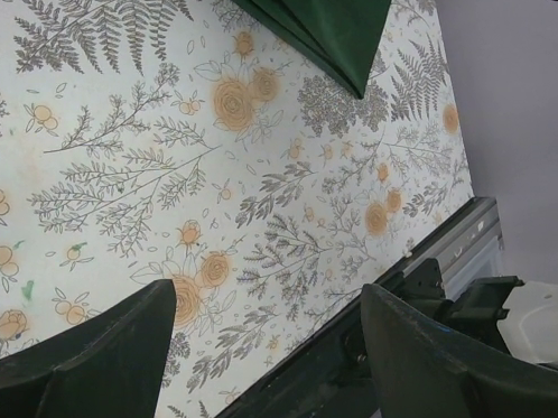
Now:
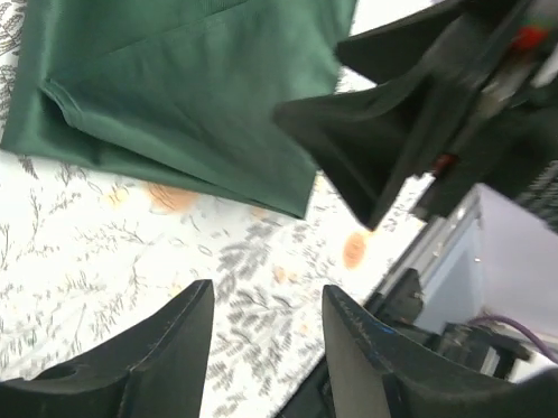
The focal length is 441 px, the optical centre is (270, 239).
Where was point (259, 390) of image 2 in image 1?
[287, 313]
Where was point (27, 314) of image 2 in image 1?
[121, 167]
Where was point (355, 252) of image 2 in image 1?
[377, 221]
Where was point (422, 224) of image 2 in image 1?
[443, 221]
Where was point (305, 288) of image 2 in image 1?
[331, 235]
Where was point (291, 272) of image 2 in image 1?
[320, 217]
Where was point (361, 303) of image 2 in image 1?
[383, 271]
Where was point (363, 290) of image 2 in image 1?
[385, 260]
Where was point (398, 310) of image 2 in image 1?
[419, 291]
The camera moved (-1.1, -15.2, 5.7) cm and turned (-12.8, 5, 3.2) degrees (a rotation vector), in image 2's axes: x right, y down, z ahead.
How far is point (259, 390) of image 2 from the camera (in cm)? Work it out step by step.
Same point in image 1: (287, 313)
Lens distortion: small
With the camera's turn undone = (287, 313) rotated by (12.8, -5, -3.2) degrees = (250, 214)
Parallax in y = 214 − 390 = -176 px
Pixels from centre = 214 − 239 = -25 px
Depth = (focal length × move down − pixels from centre × move ahead) ÷ parallax = (441 × (-15.2) − (-25) × 5.7) ÷ (-176) = (-6703.2 − (-142.5)) ÷ (-176) = -6560.7 ÷ (-176) = 37.3 cm
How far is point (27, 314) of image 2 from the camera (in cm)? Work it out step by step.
Same point in image 1: (121, 167)
Lens distortion: small
With the camera's turn undone = (121, 167) rotated by (12.8, -5, -3.2) degrees = (58, 66)
Parallax in y = 66 − 314 = -248 px
Pixels from centre = 66 − 239 = -173 px
Depth = (focal length × move down − pixels from centre × move ahead) ÷ parallax = (441 × (-15.2) − (-173) × 5.7) ÷ (-248) = (-6703.2 − (-986.1)) ÷ (-248) = -5717.1 ÷ (-248) = 23.1 cm
